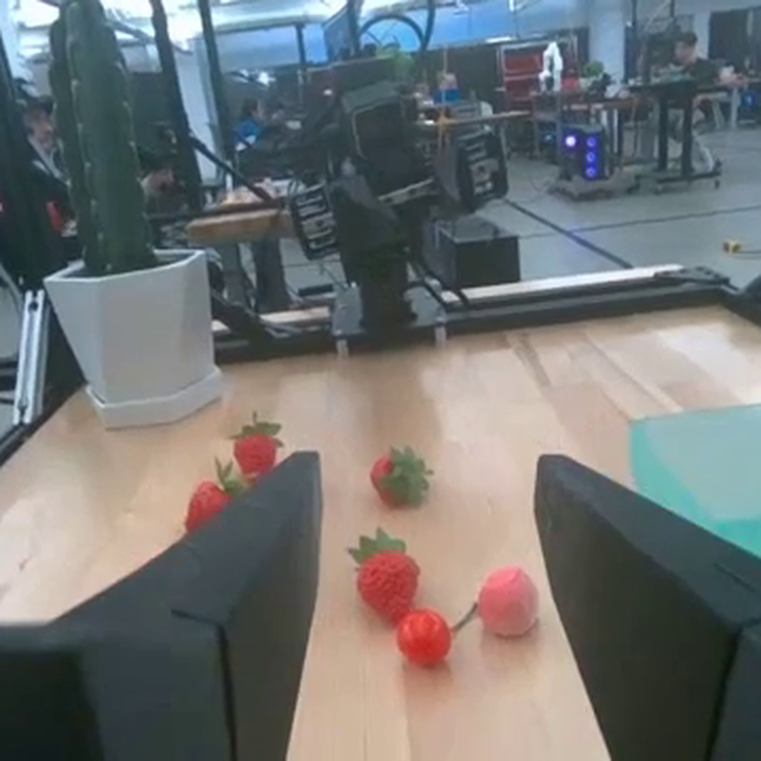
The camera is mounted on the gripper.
Input: To centre the pink fruit at (x=508, y=595) in the next shot, should the wrist yaw left or right?
Output: right
Input: If the photo were a map with north at the top, would the pink fruit at (x=508, y=595) be north of the small red strawberry at (x=400, y=474)?
Output: no
Input: If this photo were flipped left-to-right, on which side would the pink fruit at (x=508, y=595) appear, right or left?
Output: left
